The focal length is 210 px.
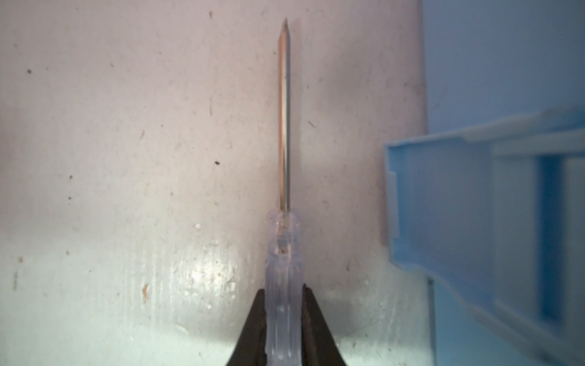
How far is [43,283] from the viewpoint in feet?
0.31

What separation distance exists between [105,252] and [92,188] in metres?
0.03

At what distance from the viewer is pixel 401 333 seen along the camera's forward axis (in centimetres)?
9.8

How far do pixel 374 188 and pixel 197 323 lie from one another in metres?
0.10

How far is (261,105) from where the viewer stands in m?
0.09

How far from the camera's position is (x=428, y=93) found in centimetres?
8.6

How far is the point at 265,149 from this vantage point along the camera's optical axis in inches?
3.62

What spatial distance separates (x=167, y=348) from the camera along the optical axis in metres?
0.10

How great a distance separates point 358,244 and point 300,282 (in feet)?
0.10

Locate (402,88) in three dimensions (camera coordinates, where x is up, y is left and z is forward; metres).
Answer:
(0.038, -0.046, 0.090)

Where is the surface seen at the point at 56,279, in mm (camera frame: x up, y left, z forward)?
(-45, 118, 95)

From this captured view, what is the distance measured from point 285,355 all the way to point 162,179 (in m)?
0.09

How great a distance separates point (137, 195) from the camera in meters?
0.09

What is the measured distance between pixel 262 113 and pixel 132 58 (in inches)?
2.45

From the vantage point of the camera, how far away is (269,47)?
89mm

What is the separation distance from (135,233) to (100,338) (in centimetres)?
5.6

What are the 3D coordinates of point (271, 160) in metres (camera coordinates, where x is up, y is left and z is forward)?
(0.010, 0.010, 0.092)

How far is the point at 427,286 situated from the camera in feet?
0.32
